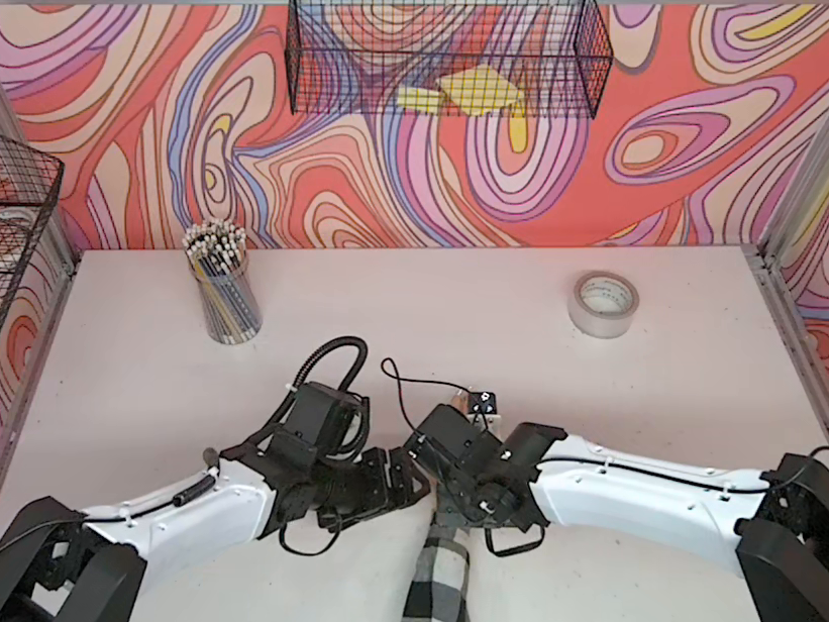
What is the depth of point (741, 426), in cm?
102.5
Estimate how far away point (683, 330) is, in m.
1.127
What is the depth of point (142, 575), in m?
0.465
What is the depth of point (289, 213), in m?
1.215
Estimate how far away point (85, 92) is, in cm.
103.8
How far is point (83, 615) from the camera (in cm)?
44.7
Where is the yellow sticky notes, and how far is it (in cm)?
(479, 89), 92.6 cm
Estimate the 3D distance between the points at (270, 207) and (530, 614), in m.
0.718
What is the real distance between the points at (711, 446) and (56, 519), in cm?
83.8
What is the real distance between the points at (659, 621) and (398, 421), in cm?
41.7
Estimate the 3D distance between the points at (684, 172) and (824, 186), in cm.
21.0
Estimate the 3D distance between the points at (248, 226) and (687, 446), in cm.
74.7
